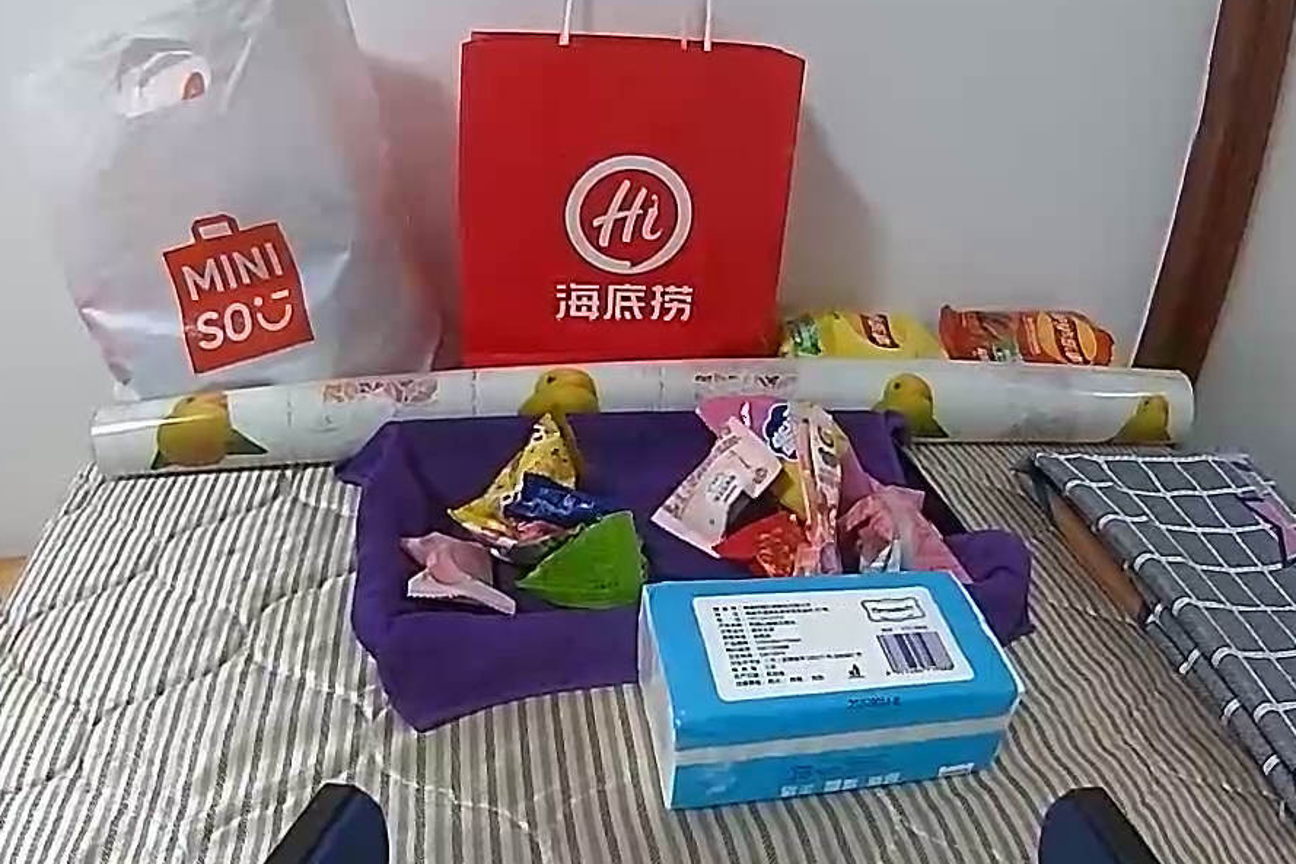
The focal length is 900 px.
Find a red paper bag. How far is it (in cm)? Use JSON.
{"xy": [629, 197], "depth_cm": 56.5}
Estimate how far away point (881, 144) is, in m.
0.697
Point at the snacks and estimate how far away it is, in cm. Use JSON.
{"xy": [672, 510], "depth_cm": 54.4}
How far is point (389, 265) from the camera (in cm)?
55.3
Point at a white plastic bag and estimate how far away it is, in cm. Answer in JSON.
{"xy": [220, 211], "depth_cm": 47.0}
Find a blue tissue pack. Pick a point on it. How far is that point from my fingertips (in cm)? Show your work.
Where the fingertips would meet: at (712, 785), depth ≈ 13.1 cm
Blue tissue pack: at (828, 692), depth ≈ 36.1 cm
Forward = object depth − fingertip depth = 36.1 − 13.1 = 23.0 cm
Right of the fingertips ≈ 4.7 cm
Down from the fingertips ≈ 2.3 cm
Total distance = √(forward² + right² + down²) = √(23.0² + 4.7² + 2.3²) = 23.6 cm
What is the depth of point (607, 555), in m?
0.431
